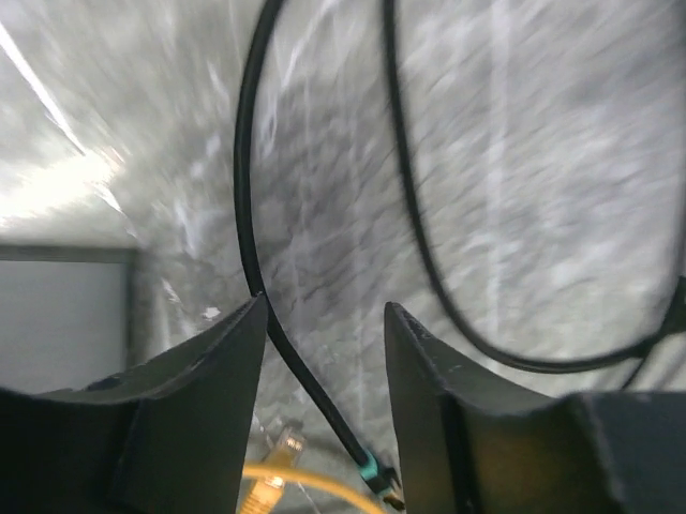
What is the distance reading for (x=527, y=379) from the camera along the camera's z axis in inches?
9.43

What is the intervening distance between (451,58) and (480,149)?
4.3 cm

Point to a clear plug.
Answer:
(274,451)

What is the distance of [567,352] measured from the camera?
0.247m

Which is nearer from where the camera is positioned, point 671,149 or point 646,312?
point 671,149

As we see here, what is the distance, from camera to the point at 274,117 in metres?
0.163

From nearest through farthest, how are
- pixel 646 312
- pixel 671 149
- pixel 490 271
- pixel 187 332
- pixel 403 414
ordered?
1. pixel 403 414
2. pixel 187 332
3. pixel 490 271
4. pixel 671 149
5. pixel 646 312

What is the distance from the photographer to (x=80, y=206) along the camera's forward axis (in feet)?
0.480

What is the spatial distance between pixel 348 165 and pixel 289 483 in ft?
0.493

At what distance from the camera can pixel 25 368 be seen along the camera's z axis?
12.8 centimetres

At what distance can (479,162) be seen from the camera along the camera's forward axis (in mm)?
200

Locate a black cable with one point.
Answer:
[243,181]

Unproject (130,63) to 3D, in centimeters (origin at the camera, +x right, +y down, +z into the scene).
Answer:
(-7.3, -6.8, 14.3)

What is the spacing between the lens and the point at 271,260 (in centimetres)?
17.4

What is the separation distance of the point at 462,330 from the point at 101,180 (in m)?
0.173

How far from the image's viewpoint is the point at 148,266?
0.158m

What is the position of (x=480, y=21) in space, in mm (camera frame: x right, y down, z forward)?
(62, -106, 186)

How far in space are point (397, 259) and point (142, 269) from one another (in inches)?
4.23

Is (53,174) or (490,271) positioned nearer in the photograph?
(53,174)
